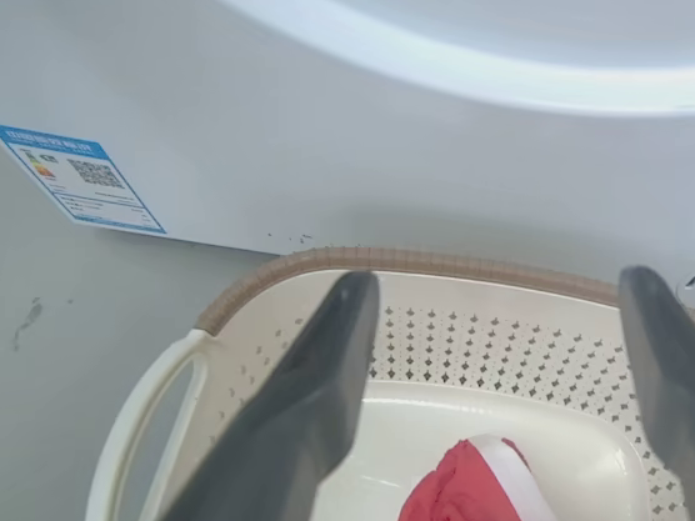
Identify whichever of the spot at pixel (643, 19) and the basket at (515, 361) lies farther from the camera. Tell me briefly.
Looks like the basket at (515, 361).
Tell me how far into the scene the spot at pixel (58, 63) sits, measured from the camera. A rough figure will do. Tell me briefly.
It's about 35 cm away.
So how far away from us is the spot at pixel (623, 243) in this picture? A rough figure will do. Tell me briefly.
35 cm.
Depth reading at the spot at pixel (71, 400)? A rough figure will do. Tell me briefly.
About 49 cm.
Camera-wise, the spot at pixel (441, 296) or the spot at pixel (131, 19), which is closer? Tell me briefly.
The nearer one is the spot at pixel (131, 19).
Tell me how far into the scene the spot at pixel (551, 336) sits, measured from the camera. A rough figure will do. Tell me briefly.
About 36 cm.
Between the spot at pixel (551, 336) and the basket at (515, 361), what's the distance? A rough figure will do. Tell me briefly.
It comes to 5 cm.
